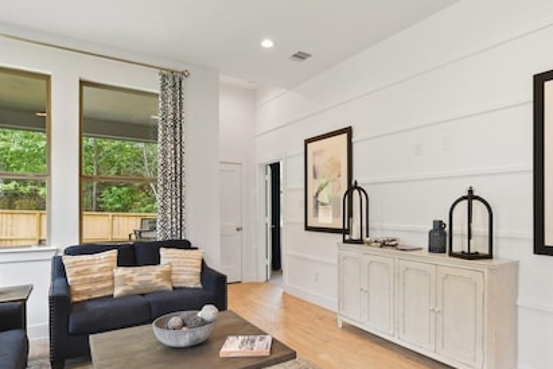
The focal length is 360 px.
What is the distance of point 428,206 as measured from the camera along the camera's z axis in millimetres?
3264

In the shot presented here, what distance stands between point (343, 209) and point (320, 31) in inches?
75.5

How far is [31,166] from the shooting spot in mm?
3890

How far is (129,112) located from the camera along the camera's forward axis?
14.8 feet

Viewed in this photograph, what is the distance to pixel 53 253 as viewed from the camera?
380 centimetres

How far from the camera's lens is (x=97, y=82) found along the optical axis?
426 centimetres

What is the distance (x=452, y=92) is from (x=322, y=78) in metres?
2.01

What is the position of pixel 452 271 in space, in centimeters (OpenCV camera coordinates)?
(133, 66, 258)

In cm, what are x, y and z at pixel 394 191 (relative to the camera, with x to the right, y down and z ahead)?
(123, 8, 366)

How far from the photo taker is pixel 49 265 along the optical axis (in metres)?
3.78

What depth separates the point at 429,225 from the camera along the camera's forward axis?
3222 millimetres

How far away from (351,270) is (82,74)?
352cm

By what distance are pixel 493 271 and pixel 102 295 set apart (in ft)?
10.4

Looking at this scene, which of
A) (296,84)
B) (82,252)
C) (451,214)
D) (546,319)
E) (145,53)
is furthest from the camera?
(296,84)

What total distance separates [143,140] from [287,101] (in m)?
2.16

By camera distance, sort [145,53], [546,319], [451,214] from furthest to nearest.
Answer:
[145,53], [451,214], [546,319]

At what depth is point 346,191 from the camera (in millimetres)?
4184

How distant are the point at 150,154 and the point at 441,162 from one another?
3.29 m

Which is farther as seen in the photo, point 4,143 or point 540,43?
point 4,143

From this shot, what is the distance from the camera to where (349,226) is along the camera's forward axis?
13.5ft

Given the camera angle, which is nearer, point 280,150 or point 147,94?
point 147,94

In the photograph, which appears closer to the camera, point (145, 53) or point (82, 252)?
point (82, 252)

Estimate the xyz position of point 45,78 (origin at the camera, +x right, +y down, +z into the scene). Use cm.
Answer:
(-236, -106, 405)
